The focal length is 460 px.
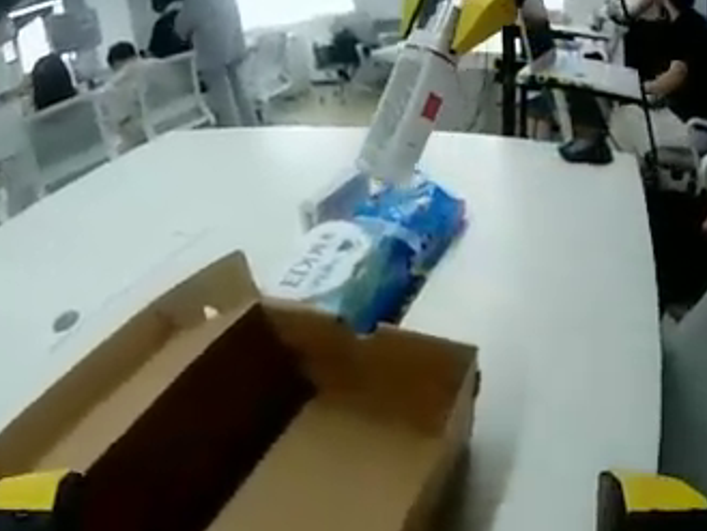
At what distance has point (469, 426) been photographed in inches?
10.56

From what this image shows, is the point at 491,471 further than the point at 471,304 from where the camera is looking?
No

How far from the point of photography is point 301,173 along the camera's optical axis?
0.75 m

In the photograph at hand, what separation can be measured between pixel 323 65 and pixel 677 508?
16.610 feet

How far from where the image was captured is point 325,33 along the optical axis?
15.042 feet

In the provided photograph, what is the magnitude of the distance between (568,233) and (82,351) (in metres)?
0.56

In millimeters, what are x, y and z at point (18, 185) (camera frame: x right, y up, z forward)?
(-1656, 418, 1793)

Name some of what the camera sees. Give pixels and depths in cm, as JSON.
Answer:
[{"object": "blue wipes packs", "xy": [366, 252], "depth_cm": 37.9}]

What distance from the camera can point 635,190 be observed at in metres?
0.58

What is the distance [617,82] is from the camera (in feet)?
2.53

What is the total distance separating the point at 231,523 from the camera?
25.1 centimetres

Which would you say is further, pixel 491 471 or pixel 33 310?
pixel 33 310

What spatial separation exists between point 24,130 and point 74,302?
6.086ft

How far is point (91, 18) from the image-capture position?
2983 mm

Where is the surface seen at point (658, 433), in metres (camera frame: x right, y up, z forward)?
(0.226, -0.119, 0.263)

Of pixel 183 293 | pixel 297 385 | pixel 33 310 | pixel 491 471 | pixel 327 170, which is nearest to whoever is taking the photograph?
pixel 491 471

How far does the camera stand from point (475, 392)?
255 millimetres

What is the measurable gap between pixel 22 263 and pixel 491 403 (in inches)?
28.89
